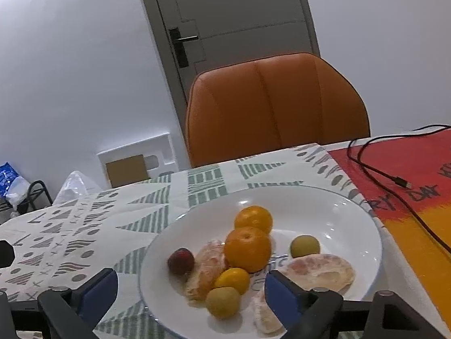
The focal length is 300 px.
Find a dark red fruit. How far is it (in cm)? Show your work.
Position in the image: (181, 261)
Edges: (168, 267), (193, 256)
Size in the image = sqrt((193 - 168)**2 + (267 - 256)**2) = 27 px
Physical size ~ 2.4 cm
Distance from the camera = focal length * physical size / size in the image = 300 * 2.4 / 27 = 26.7 cm
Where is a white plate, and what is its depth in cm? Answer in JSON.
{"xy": [359, 218], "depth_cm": 23.0}
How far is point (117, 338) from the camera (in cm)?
23.1
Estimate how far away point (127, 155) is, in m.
1.726
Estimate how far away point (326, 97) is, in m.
0.675
